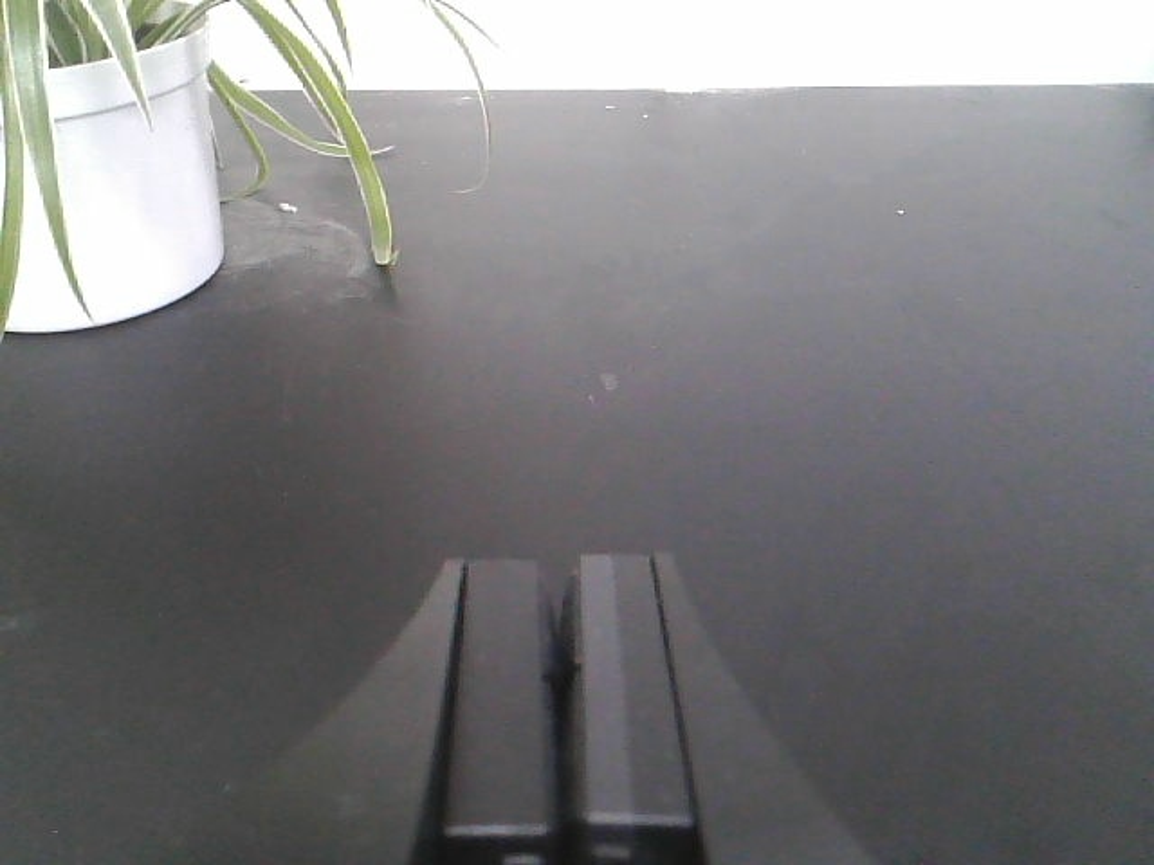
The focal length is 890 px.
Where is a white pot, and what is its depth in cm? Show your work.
Pixel: (137, 184)
Edge pixels: (98, 64), (118, 319)
Size in the image = sqrt((118 - 98)^2 + (319 - 64)^2) = 256 px
Actual size: about 12.6 cm
Depth = focal length * actual size / size in the image = 890 * 12.6 / 256 = 43.8 cm
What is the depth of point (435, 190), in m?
0.604
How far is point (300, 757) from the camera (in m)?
0.080
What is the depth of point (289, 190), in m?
0.607
